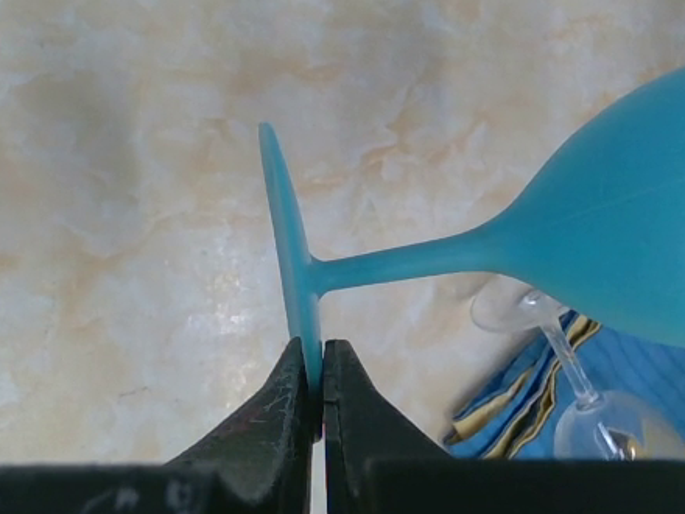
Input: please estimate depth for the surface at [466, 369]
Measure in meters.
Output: 0.348 meters
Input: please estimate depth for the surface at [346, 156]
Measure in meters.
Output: 0.301 meters
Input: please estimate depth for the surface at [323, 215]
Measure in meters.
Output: 0.299 meters
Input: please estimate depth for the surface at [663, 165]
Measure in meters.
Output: 0.136 meters
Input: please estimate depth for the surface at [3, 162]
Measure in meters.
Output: 0.237 meters
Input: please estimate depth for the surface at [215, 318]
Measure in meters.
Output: 0.282 meters
